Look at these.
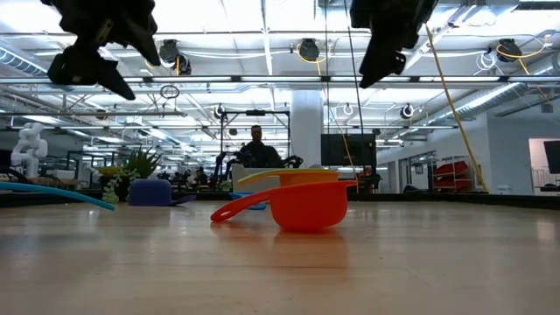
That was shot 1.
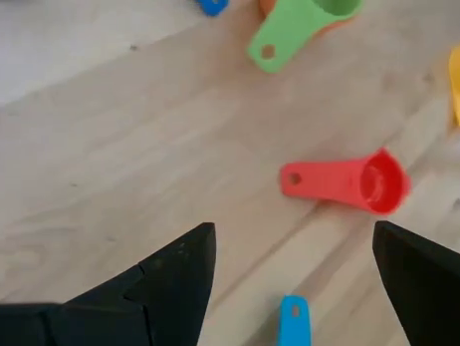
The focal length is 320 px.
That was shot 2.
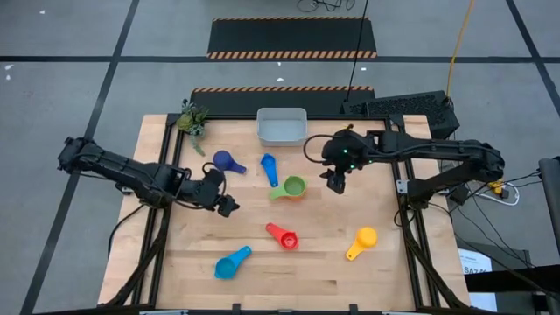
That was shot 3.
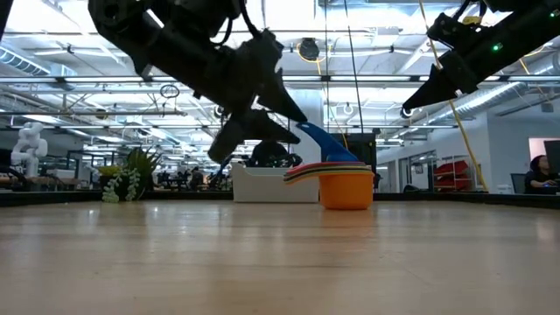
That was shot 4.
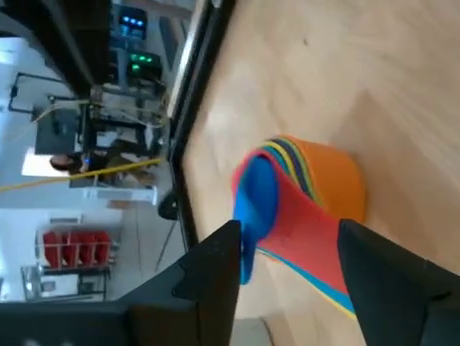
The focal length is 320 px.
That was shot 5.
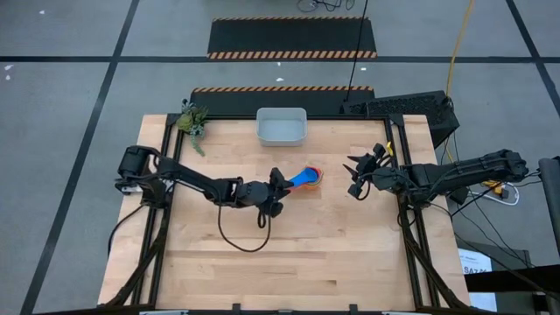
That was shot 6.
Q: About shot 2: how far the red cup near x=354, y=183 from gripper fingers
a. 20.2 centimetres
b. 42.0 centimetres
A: a
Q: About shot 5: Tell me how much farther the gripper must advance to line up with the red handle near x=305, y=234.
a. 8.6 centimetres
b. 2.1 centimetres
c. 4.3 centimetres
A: c
